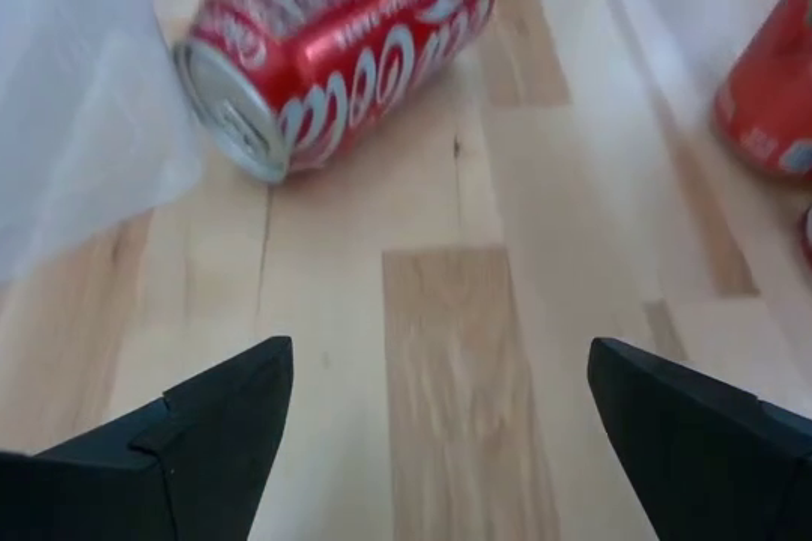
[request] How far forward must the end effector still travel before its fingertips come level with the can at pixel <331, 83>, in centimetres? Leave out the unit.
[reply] 7.4
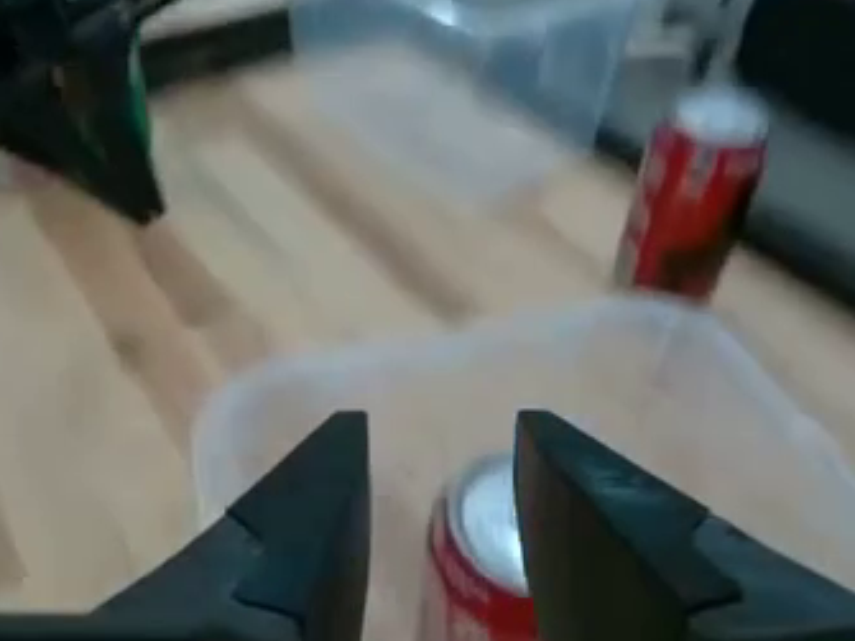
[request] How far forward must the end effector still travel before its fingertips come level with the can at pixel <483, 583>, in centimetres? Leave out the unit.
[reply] 10.3
